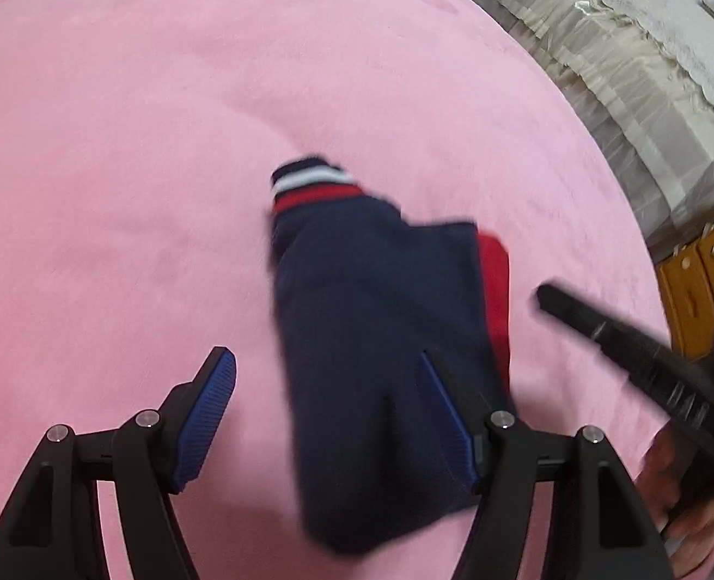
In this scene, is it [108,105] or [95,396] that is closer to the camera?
[95,396]

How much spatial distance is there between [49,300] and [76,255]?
3.5 centimetres

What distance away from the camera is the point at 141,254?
0.175 meters

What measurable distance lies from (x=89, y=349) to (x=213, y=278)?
0.089 m

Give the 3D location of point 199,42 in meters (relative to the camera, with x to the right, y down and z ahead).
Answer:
(-0.177, -0.283, 0.275)

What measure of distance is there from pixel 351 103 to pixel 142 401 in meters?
0.307

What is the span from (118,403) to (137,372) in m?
0.022

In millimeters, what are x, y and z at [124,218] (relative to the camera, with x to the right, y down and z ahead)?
(-152, -45, 179)

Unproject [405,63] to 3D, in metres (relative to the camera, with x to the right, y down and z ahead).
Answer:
(0.072, -0.301, 0.373)

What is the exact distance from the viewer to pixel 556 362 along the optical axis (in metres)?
0.251

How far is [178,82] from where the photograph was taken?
241 mm

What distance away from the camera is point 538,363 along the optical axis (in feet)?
0.800

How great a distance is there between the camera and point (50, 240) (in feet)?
0.504

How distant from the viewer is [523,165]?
0.358 m

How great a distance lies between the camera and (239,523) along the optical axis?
13.7cm

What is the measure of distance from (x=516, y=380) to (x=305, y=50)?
1.314 feet

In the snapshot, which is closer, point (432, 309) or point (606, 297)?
point (432, 309)

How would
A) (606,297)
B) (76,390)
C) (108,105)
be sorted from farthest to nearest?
(606,297) > (108,105) > (76,390)

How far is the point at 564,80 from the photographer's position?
3.688ft

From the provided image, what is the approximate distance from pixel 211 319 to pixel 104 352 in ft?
0.224

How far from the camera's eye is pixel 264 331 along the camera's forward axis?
184 mm

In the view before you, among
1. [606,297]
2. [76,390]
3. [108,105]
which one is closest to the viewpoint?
[76,390]
